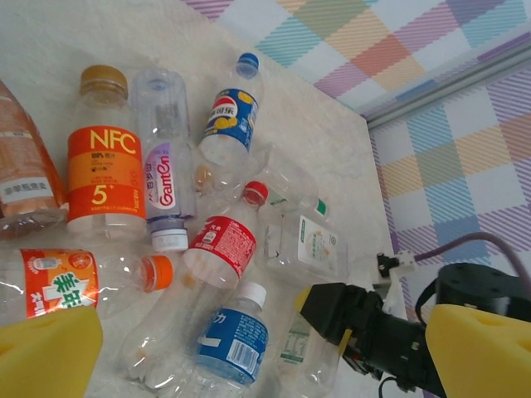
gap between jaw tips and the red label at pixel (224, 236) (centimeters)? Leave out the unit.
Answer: 22.5
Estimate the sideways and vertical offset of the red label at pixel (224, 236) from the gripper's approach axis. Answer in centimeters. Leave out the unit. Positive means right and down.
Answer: (-3.5, 9.8)
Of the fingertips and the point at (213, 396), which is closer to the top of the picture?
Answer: the fingertips
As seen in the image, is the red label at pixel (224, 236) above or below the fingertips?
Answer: above
